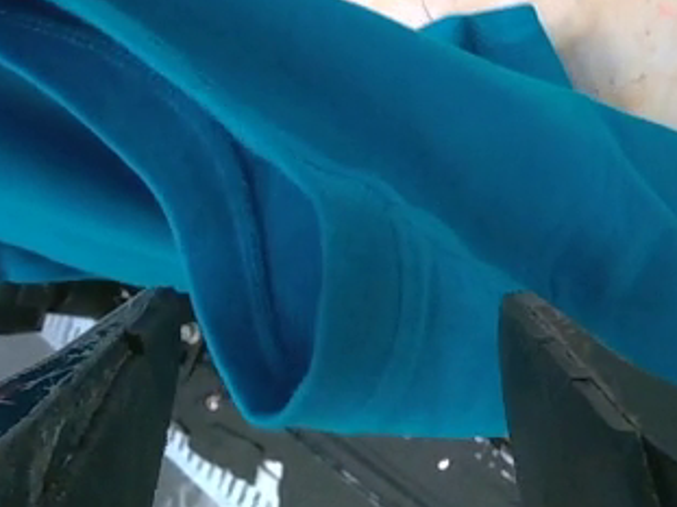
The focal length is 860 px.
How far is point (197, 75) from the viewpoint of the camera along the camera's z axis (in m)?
0.145

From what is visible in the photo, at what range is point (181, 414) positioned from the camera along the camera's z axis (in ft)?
1.889

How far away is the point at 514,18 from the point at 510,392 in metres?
0.312

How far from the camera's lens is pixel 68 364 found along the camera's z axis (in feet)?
0.361

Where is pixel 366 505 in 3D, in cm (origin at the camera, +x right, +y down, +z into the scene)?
(1.6, 13.7, 47.4)

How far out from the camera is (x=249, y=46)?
16.4cm

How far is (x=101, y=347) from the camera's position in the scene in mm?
117

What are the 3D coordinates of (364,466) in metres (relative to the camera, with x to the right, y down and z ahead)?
(0.015, 0.118, 0.481)

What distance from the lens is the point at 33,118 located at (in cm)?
16.7

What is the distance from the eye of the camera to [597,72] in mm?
426

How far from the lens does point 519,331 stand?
0.133 m

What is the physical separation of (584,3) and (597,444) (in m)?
0.388

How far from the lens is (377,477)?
0.475 metres

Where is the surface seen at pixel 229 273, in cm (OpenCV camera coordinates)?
(-2.2, 0.4, 17.2)
